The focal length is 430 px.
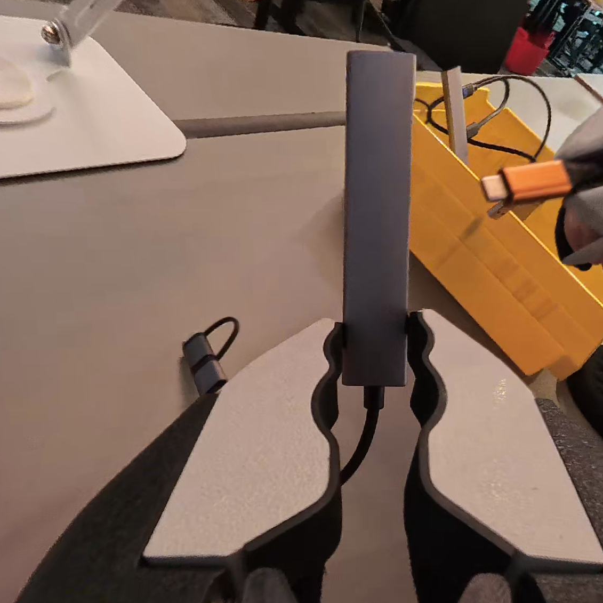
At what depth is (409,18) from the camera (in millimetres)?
1261

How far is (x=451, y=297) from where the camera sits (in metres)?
0.40

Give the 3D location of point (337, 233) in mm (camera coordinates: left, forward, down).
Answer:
(-39, 400, -59)

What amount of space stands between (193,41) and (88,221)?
303 millimetres

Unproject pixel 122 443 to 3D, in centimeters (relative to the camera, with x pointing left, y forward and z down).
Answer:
(8.5, 22.9, 7.3)

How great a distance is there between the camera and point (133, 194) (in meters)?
0.34

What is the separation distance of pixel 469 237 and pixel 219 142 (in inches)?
9.35

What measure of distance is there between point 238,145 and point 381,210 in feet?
1.05

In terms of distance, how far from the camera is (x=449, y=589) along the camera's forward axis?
21.5 centimetres

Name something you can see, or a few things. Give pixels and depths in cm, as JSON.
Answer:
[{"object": "slim grey hub", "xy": [376, 198], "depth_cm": 13.9}, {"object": "orange plug", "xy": [531, 182], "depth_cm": 12.1}, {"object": "small grey adapter", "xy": [204, 364], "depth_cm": 25.9}, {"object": "yellow bin", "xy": [506, 259], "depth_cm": 34.2}]

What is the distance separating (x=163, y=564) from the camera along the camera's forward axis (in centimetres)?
6.3

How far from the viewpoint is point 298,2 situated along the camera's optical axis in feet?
7.96

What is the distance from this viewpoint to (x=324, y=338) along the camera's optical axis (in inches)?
4.48

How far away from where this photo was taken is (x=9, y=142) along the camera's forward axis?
0.33m
